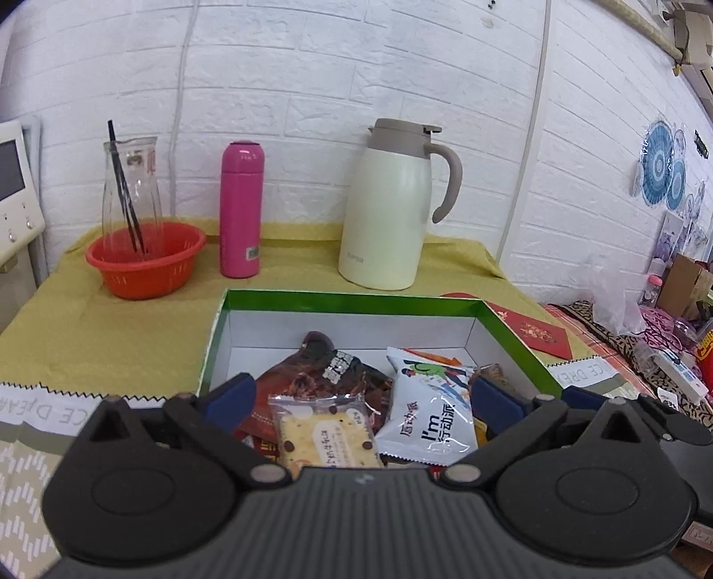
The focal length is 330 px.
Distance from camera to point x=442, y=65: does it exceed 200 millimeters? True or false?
True.
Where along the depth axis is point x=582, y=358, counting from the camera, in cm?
41.8
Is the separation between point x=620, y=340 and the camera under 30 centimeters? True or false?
False.
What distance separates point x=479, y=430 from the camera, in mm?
229
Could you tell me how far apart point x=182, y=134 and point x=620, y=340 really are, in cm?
102.6
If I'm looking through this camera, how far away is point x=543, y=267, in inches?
30.7
